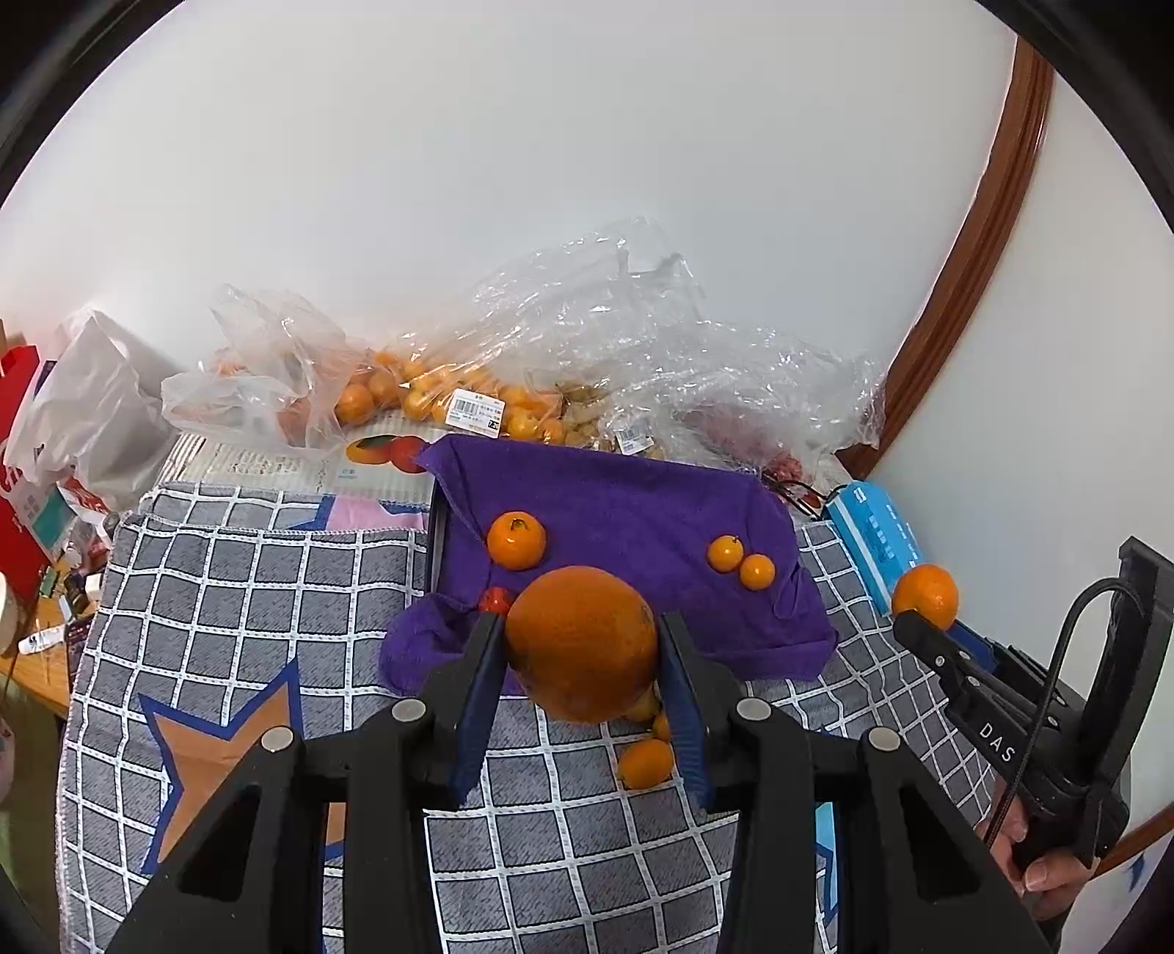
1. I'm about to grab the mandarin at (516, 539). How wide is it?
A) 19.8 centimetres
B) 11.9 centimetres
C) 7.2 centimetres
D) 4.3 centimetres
D)
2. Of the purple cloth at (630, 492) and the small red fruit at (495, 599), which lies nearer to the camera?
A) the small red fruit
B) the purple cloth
A)
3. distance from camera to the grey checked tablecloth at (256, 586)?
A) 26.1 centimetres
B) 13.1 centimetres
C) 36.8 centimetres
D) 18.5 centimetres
A)
